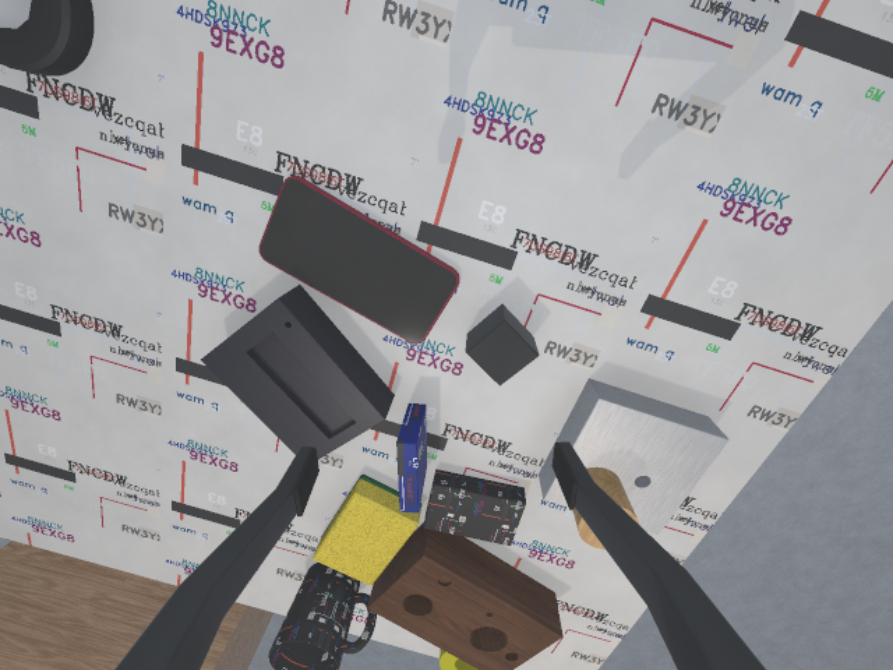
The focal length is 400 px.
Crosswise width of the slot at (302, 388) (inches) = 1.3
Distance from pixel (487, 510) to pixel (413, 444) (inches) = 4.9
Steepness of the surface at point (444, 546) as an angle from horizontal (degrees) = 90
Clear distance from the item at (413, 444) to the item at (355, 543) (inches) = 1.4
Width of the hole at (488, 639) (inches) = 1.6
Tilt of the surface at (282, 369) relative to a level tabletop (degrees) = 1
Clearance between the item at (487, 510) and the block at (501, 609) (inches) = 0.2
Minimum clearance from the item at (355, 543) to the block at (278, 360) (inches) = 2.1
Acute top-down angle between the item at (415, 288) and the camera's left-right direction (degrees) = 30
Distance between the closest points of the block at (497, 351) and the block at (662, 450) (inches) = 2.5
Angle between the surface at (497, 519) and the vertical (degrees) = 90
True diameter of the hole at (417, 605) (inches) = 1.3
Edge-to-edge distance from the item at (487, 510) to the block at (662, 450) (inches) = 0.8
